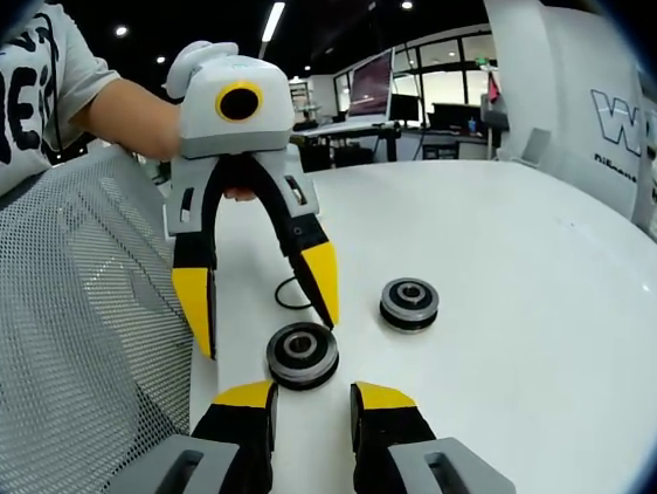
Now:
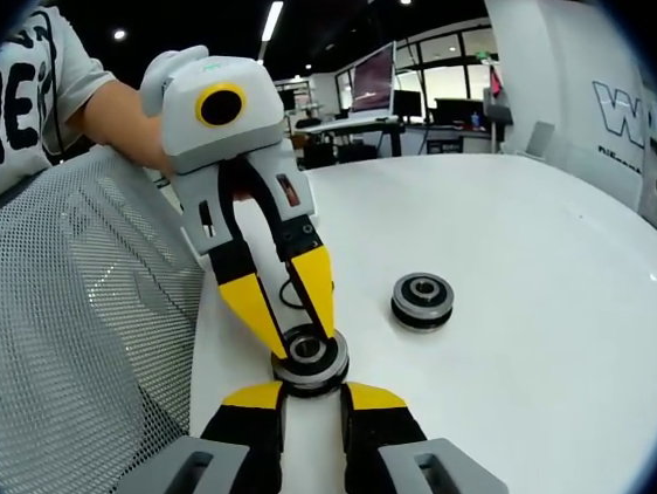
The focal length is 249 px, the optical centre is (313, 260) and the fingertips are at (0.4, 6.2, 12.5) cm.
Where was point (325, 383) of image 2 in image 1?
[316, 377]
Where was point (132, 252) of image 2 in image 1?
[126, 251]
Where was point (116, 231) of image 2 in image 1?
[109, 230]
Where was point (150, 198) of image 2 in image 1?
[149, 198]
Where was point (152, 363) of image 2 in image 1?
[148, 361]
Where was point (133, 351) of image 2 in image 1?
[131, 349]
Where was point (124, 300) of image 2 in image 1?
[120, 298]
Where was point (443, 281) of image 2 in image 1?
[429, 286]
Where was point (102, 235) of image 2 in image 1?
[101, 235]
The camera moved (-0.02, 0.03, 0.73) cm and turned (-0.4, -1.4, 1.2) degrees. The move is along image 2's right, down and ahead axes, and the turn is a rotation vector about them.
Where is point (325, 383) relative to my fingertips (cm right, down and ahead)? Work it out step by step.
Same point in image 1: (316, 377)
Lens distortion: small
With the camera's turn undone = (316, 377) rotated by (0.4, 1.4, -1.2) degrees = (324, 375)
Shift in y = 375 - 383 = -8 px, too small to triangulate
Depth ≈ 11.4 cm
Right of the camera ≈ 0.6 cm
Down from the camera ≈ 6.2 cm
From the fingertips = (right, down, depth) - fingertips = (0.6, 6.2, 11.4) - (0.4, 6.2, 12.5) = (0.2, 0.0, -1.1) cm
Is that point where the fingertips would close? yes
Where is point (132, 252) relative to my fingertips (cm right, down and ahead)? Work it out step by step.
Same point in image 1: (126, 251)
Lens distortion: too large to triangulate
Depth ≈ 17.8 cm
Right of the camera ≈ -16.0 cm
Down from the camera ≈ -0.7 cm
From the fingertips = (right, down, depth) - fingertips = (-16.0, -0.7, 17.8) - (0.4, 6.2, 12.5) = (-16.4, -6.9, 5.3) cm
Is that point where the fingertips would close? no
